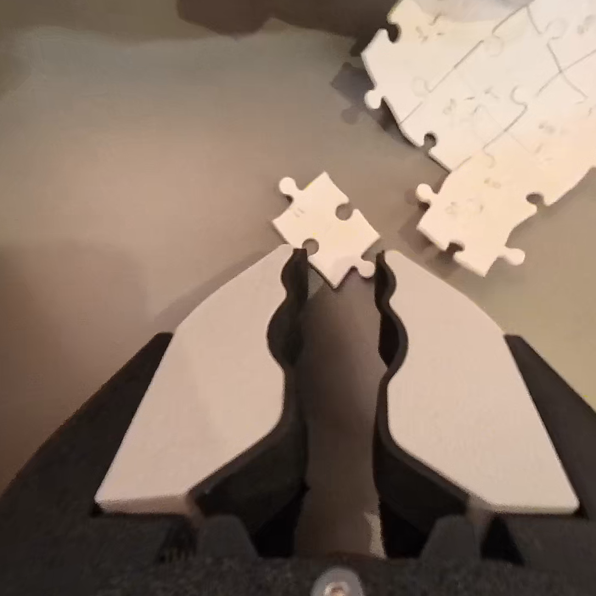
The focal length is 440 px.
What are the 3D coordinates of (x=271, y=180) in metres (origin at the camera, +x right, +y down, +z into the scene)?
(-0.008, -0.040, 0.151)

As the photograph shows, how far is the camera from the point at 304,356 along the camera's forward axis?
14.3 centimetres

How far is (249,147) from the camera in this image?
0.15 metres

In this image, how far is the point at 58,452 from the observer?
73 mm

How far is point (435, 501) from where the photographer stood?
2.59 inches

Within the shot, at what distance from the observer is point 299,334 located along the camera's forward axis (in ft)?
0.47

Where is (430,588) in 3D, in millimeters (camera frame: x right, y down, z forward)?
(15, 33, 49)

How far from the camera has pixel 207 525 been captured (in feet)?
0.20

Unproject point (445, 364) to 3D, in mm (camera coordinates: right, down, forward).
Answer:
(29, 13, 83)

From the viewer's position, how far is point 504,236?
139 mm

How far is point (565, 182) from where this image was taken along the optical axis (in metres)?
0.14

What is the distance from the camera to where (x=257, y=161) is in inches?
5.98
